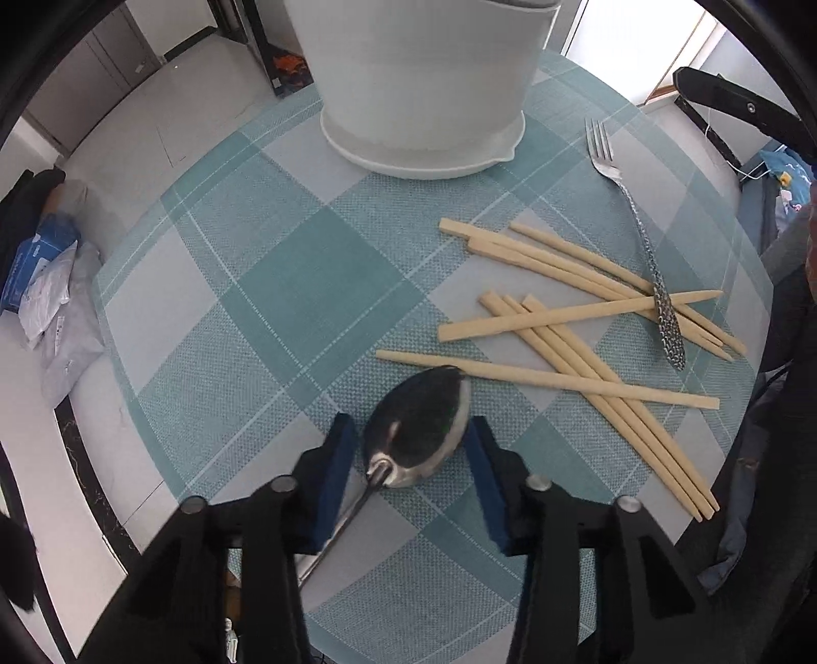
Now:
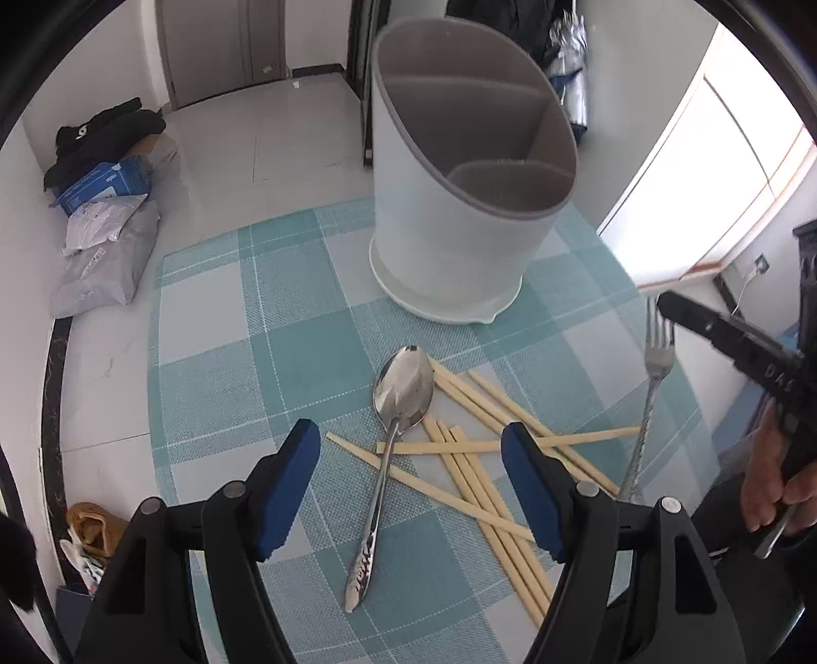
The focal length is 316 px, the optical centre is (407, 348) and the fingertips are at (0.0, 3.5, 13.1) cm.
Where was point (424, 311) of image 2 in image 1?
[427, 168]
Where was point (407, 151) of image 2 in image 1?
out of view
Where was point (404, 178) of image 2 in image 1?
out of view
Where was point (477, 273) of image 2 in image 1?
[478, 87]
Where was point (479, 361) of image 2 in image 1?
[516, 209]
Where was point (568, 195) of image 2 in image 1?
out of view
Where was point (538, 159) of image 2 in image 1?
out of view
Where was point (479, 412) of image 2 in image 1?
[550, 270]
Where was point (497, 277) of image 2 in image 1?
[504, 89]
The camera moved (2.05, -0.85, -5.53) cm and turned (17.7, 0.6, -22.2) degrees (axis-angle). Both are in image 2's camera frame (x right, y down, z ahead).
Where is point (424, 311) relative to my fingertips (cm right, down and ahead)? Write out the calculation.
In image 1: (427, 168)
Lens distortion: too large to triangulate
Depth by eye ≈ 20.6 cm
Right of the camera = (x − centre x) × depth ÷ focal length = (424 − 407) × 20.6 ÷ 316 = 1.1 cm
Down from the camera = (y − centre y) × depth ÷ focal length = (311 − 348) × 20.6 ÷ 316 = -2.4 cm
Offset = (right, down, depth) − fingertips = (1.1, -2.4, 20.6) − (0.0, 3.5, 13.1) = (1.1, -5.9, 7.5) cm
Would the fingertips close on that exact spot? no
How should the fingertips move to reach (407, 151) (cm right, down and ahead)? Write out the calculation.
In image 1: out of view, so can't triangulate
Depth by eye ≈ 11.3 cm
Right of the camera ≈ 0.0 cm
Down from the camera ≈ -8.2 cm
Offset = (right, down, depth) − fingertips = (0.0, -8.2, 11.3) − (0.0, 3.5, 13.1) = (0.0, -11.7, -1.8) cm
Would the fingertips close on that exact spot? no
